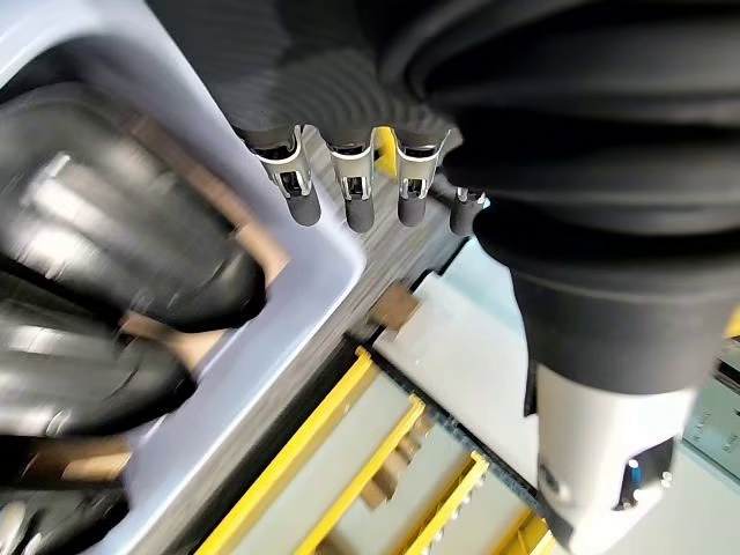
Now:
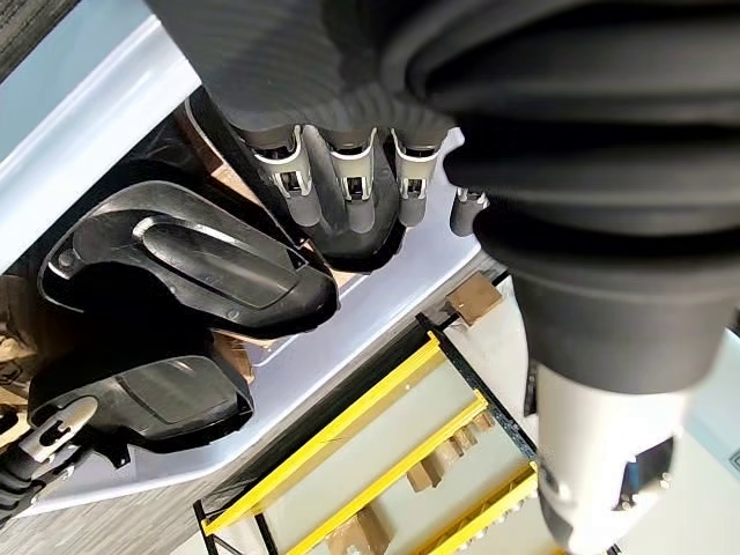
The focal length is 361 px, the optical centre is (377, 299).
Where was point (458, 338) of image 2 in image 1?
[388, 348]
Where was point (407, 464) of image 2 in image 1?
[358, 485]
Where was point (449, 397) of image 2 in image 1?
[388, 408]
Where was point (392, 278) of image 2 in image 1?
[281, 317]
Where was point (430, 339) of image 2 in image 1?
[360, 354]
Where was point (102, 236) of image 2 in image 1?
out of view
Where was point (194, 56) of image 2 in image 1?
on the gripper
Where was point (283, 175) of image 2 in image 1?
on the gripper
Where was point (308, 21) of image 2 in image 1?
moved
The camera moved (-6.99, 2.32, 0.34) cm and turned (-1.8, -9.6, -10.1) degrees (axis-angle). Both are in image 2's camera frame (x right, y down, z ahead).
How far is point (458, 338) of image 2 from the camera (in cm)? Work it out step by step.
In image 1: (388, 348)
Lens distortion: small
With the camera's turn undone = (388, 348) rotated by (1.8, 9.6, 10.1) degrees = (441, 344)
Disparity in x = 441 - 458 = -17 px
Pixels from centre = 441 - 377 = 64 px
Depth = (focal length * move right - pixels from centre * move ahead) / disparity = (361 * (-6.99) - 64 * 0.34) / (-17) = (-2523.39 - 21.76) / (-17) = -2545.15 / (-17) = 149.7 cm
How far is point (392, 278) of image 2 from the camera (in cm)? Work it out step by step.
In image 1: (281, 317)
Lens distortion: small
With the camera's turn undone = (281, 317) rotated by (1.8, 9.6, 10.1) degrees = (343, 294)
Disparity in x = 343 - 392 = -49 px
Pixels from centre = 343 - 377 = -34 px
Depth = (focal length * move right - pixels from centre * move ahead) / disparity = (361 * (-6.99) - (-34) * 0.34) / (-49) = (-2523.39 - (-11.56)) / (-49) = -2511.83 / (-49) = 51.3 cm
